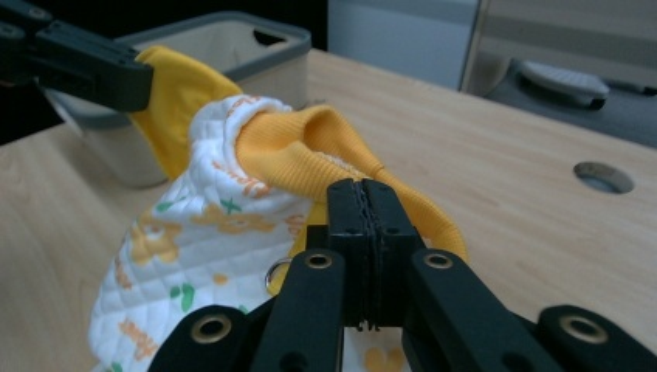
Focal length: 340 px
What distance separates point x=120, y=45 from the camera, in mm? Looks like 148 millimetres.
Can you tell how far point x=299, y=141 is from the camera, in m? That's 0.120 metres.
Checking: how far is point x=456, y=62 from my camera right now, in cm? I'd say 132.8 centimetres.
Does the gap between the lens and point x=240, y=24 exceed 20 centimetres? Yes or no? Yes.
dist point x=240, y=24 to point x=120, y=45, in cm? Approximately 35.4 centimetres.
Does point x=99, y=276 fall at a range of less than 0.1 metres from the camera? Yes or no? No.
